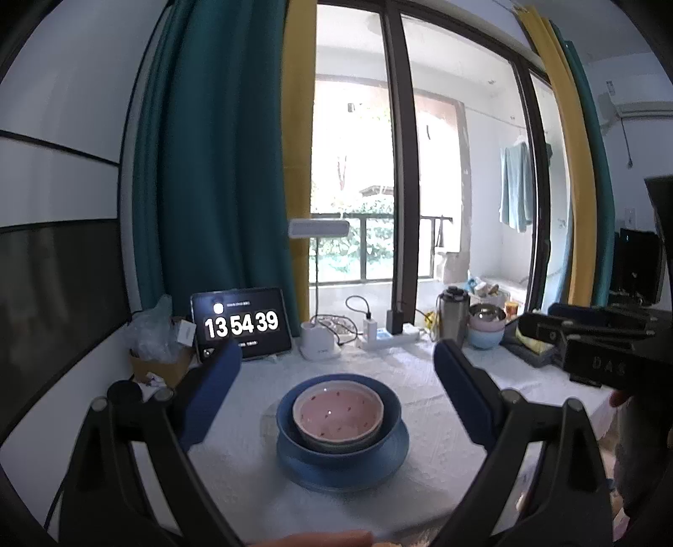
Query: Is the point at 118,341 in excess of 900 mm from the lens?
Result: no
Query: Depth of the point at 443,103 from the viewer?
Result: 2051 mm
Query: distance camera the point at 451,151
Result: 2195 mm
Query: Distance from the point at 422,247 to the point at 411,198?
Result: 1817 mm
